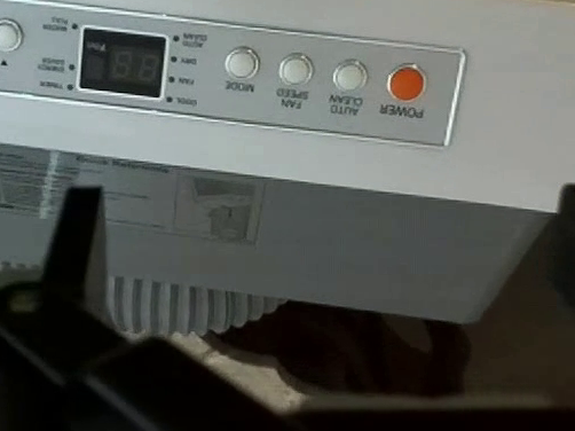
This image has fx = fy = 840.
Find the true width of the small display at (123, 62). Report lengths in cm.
4.0 cm
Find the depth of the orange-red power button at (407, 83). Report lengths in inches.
I'd say 15.5 in.
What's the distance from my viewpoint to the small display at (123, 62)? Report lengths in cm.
Depth: 40.4 cm.
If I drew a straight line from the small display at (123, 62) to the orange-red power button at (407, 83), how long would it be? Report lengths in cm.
roughly 13.4 cm
